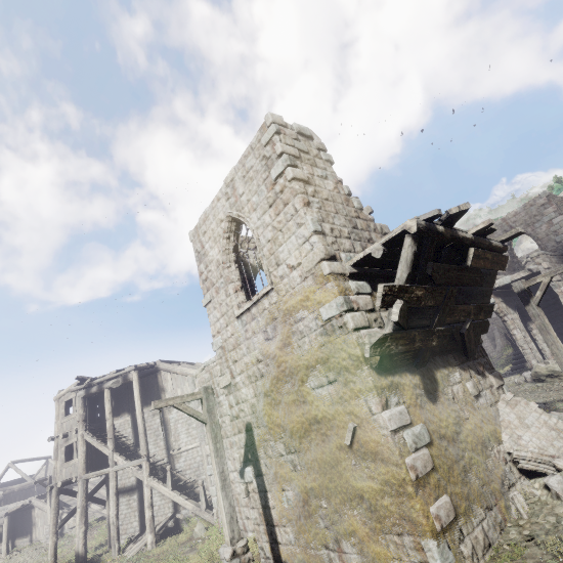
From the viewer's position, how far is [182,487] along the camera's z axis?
1961cm

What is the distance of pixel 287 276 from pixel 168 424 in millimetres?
17514

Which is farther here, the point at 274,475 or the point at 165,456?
the point at 165,456

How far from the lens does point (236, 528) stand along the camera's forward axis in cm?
744

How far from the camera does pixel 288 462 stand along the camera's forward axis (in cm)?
836

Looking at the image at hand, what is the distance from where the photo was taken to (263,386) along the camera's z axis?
9.25 m

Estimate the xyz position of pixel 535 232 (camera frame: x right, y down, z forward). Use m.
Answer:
(18.69, -3.56, 24.23)

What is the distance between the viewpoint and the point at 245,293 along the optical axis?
10.8 m

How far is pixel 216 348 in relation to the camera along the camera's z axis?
11372mm

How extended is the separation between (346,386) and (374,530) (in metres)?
2.75

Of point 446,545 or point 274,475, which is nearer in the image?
point 446,545

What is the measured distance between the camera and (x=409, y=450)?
6188mm

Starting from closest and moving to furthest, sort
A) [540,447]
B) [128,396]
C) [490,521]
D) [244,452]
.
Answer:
[490,521]
[540,447]
[244,452]
[128,396]

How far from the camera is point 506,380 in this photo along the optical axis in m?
23.6

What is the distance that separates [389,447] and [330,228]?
5.08m

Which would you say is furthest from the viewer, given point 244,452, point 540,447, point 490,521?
point 244,452

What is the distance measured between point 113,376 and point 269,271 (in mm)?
17064

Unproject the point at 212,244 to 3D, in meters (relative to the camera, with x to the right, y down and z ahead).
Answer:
(-2.51, -1.35, 11.88)

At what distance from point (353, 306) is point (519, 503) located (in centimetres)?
557

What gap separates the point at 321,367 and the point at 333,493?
8.99 ft

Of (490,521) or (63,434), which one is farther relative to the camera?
(63,434)

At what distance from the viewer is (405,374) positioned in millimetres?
7270

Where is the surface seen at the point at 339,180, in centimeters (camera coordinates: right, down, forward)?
(174, -303, 994)
